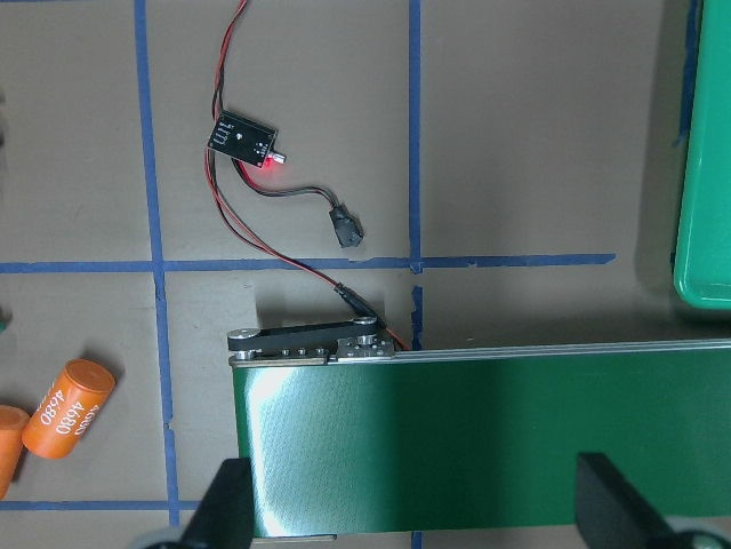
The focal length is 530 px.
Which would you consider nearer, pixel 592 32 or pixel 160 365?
pixel 592 32

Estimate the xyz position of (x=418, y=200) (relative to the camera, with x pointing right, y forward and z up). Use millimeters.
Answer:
(46, 484, 69)

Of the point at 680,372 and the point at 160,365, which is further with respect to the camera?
the point at 160,365

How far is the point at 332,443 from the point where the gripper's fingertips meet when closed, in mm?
293

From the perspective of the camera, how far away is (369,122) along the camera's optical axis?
1.557 feet

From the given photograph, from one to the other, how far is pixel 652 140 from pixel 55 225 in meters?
0.551

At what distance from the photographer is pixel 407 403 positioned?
0.434 metres

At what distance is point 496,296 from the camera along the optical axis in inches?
19.56

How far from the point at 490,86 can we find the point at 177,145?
0.935 ft

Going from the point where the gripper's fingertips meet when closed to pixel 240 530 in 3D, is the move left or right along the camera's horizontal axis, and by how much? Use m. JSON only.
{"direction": "left", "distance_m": 0.044}

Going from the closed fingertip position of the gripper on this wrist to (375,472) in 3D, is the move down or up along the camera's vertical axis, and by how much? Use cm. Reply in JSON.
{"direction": "down", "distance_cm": 10.6}

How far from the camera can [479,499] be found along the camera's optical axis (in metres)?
0.447

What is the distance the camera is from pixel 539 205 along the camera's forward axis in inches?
19.11

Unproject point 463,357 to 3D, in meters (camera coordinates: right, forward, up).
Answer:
(0.077, 0.430, -0.066)

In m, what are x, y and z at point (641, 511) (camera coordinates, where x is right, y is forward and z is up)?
(0.058, 0.113, -0.050)

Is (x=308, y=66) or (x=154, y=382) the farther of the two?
(x=154, y=382)

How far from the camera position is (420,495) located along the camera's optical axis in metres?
0.446

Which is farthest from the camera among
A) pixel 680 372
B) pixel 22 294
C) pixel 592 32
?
pixel 22 294

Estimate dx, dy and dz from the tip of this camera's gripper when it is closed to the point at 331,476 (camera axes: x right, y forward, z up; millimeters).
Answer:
(-43, 282, -109)

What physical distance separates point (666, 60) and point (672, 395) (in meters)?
0.292

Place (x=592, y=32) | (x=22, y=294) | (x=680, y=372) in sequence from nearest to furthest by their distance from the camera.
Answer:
1. (x=680, y=372)
2. (x=592, y=32)
3. (x=22, y=294)

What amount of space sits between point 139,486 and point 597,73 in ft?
1.908

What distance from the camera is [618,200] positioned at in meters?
0.486

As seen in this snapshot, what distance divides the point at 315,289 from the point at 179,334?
0.136m

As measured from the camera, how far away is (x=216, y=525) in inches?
4.46

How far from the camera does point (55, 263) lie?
492mm

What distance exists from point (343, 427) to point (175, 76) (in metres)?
0.338
